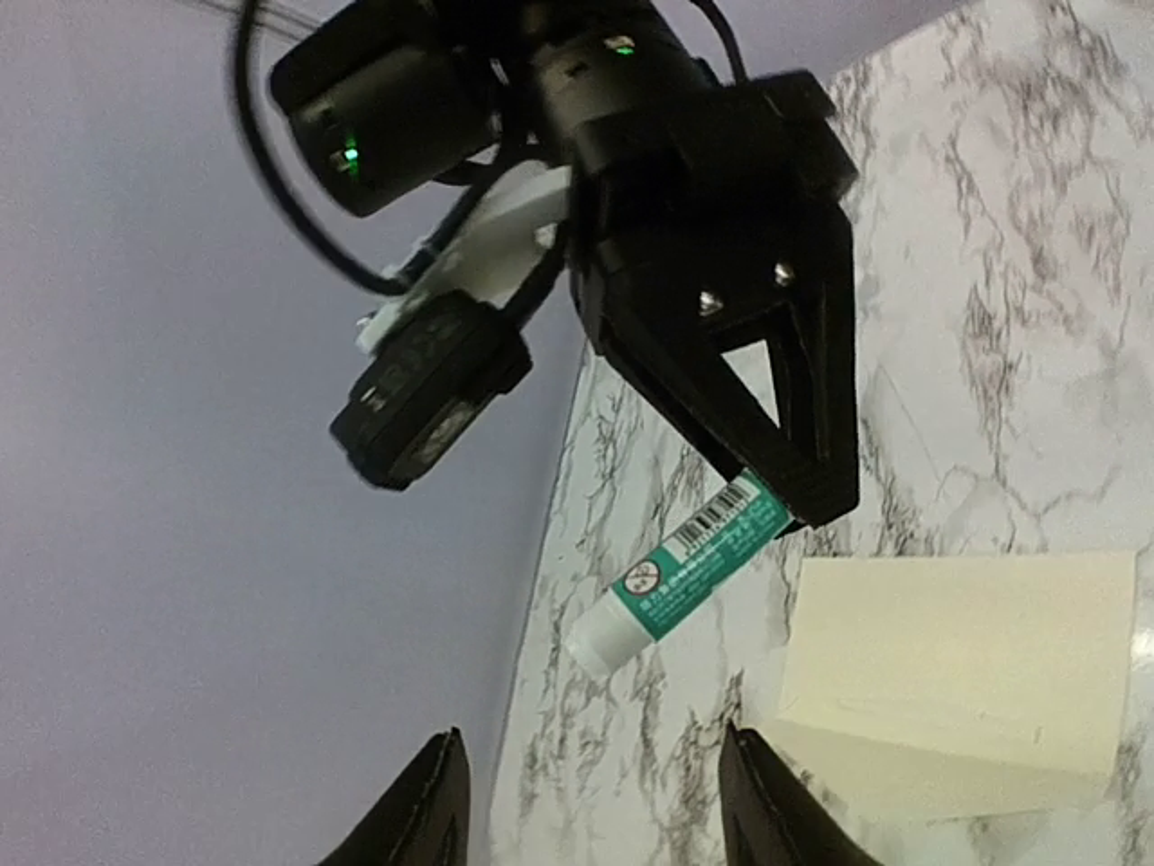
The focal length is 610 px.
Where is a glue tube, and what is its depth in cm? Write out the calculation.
Pixel: (743, 518)
Opposite edges: (578, 663), (772, 493)
Size in the image = √((772 - 578)² + (663 - 493)²) = 258 px
True size ≈ 6.6 cm
Distance from the camera = focal length × true size / size in the image = 610 × 6.6 / 258 = 15.6 cm
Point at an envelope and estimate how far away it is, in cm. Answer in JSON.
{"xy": [956, 686], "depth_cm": 27.1}
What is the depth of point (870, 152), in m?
0.44
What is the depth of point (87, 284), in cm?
46.8
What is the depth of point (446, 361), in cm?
14.1
